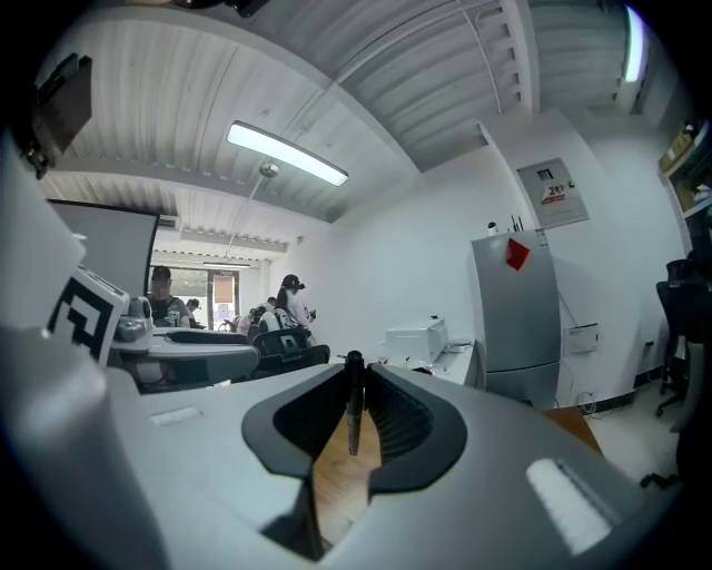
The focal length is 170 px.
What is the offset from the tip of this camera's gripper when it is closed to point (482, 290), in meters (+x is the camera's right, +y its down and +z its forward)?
(0.745, -0.015, 0.771)

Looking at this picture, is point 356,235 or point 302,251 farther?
point 302,251

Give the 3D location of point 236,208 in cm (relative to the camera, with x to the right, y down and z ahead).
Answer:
(-198.0, -120.8, 221.9)

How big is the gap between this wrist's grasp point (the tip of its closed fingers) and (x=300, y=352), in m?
0.74

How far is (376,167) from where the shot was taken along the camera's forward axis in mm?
1854

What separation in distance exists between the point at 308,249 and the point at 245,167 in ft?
6.25

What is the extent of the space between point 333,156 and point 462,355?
228.0 cm

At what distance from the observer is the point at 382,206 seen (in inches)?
83.22

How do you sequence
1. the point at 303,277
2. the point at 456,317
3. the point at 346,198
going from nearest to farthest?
1. the point at 456,317
2. the point at 346,198
3. the point at 303,277

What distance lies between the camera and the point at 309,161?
1.26m

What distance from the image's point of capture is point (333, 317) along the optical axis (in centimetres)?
265.9

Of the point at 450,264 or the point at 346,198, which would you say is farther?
the point at 346,198

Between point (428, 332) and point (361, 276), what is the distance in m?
1.47

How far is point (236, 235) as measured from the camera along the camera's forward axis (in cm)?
305.1

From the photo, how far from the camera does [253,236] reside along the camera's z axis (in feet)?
10.71

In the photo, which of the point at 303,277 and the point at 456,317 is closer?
the point at 456,317

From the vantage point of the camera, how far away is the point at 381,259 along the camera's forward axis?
2.09 meters

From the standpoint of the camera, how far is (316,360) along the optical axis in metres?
0.84

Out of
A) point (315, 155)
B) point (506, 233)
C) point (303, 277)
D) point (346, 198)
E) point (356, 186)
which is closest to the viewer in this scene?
point (506, 233)

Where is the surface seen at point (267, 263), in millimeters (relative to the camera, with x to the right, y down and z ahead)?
(-2791, -620, 4714)

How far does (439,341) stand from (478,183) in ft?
5.12

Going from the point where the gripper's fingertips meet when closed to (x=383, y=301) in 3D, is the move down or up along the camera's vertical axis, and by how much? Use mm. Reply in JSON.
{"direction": "down", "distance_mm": 162}

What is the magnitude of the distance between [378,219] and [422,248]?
751mm

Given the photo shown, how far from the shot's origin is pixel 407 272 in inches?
72.28

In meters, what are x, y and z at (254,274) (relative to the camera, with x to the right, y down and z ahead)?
(-3.230, -0.284, 4.663)

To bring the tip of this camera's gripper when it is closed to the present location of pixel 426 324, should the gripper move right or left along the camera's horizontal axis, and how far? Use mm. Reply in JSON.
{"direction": "right", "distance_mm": 471}

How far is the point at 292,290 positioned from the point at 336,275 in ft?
3.06
